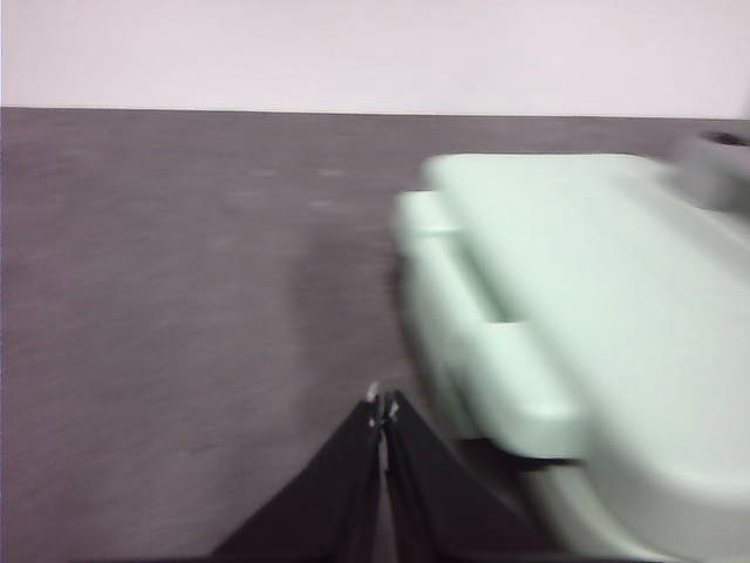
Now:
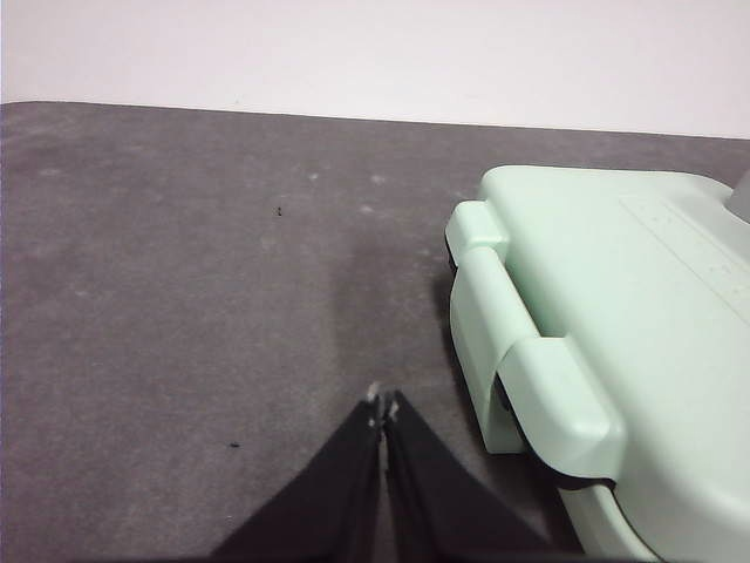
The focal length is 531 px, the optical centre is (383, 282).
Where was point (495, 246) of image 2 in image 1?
[447, 236]
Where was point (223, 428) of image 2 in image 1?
[185, 436]
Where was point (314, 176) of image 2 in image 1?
[263, 173]
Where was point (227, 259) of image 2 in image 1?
[179, 263]
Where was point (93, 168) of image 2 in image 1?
[29, 175]
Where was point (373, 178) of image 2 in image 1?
[323, 173]
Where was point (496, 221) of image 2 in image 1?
[447, 210]
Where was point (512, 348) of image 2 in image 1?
[469, 336]
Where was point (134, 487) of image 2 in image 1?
[95, 503]
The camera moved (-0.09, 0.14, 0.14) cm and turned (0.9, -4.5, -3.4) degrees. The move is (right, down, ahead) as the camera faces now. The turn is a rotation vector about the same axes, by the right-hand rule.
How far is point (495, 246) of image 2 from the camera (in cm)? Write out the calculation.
Same point in image 1: (447, 236)
Lens distortion: small
With the camera's turn undone = (447, 236) rotated by (-0.9, 4.5, 3.4) degrees = (492, 249)
Disparity in x = 492 − 495 = -3 px, too small to triangulate
Depth by eye ≈ 27.7 cm
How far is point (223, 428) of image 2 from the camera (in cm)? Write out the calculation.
Same point in image 1: (185, 436)
Lens distortion: small
With the camera's turn undone = (185, 436) rotated by (-0.9, 4.5, 3.4) degrees = (222, 430)
Disparity in y = 430 − 428 = 2 px, too small to triangulate
Depth by eye ≈ 26.0 cm
